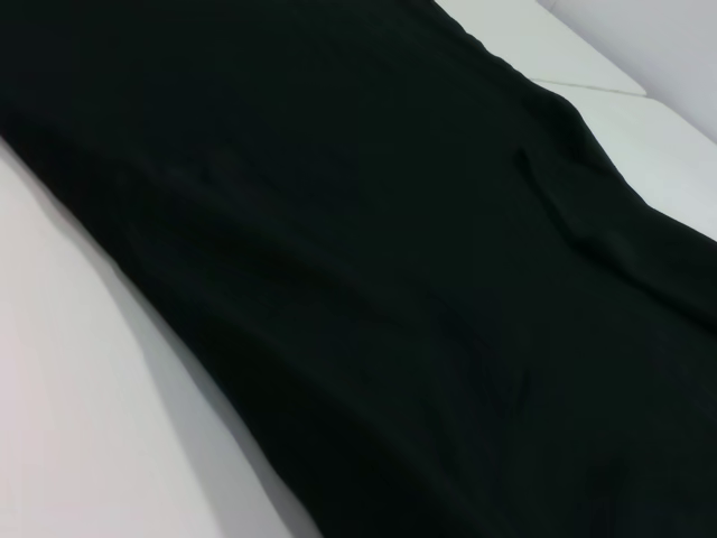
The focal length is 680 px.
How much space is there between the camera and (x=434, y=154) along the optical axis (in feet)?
1.540

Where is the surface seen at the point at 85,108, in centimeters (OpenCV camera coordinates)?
(-12.7, -7.9, 32.9)

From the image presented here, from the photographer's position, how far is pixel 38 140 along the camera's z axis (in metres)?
0.303

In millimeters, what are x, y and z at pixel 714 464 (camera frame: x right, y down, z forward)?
(187, 99, 355)

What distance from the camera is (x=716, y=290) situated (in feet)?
1.627

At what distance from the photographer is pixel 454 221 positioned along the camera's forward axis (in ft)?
1.354

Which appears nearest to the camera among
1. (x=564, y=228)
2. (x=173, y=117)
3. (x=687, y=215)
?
(x=173, y=117)

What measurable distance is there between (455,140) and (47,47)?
277mm

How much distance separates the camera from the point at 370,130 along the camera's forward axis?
45.2 centimetres

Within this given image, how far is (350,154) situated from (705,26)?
695 millimetres

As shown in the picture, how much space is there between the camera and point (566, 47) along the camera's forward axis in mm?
887

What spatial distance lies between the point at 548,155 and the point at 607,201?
2.40 inches

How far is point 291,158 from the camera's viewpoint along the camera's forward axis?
15.09 inches

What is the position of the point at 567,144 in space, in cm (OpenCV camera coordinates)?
(18.6, -11.1, 59.0)

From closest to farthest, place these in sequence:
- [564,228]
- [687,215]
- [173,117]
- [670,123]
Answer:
[173,117]
[564,228]
[687,215]
[670,123]

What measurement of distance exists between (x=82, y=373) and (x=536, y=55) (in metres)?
0.695

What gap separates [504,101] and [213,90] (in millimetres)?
311

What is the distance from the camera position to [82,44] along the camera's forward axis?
1.213 feet

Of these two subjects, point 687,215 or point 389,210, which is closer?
point 389,210

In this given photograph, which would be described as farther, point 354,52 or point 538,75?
point 538,75

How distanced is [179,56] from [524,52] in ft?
1.597

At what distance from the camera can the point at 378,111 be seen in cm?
47.9

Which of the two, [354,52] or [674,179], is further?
[674,179]
